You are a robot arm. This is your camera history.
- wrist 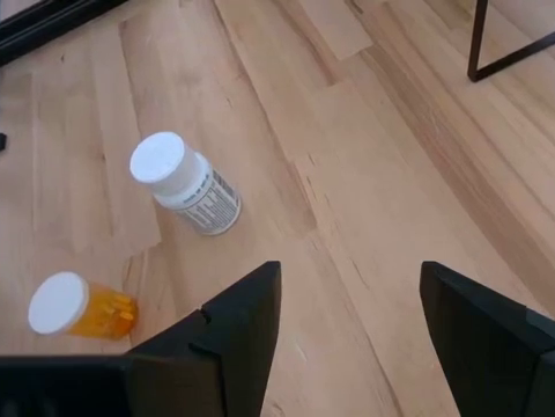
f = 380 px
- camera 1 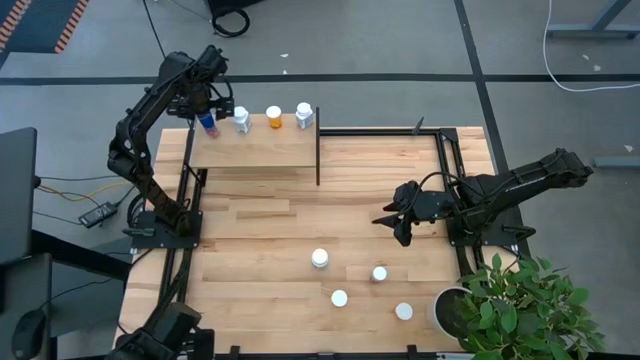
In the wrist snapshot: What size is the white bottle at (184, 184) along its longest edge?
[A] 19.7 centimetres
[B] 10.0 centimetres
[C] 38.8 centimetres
B
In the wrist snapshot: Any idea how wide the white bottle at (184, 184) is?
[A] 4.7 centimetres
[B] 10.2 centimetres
A
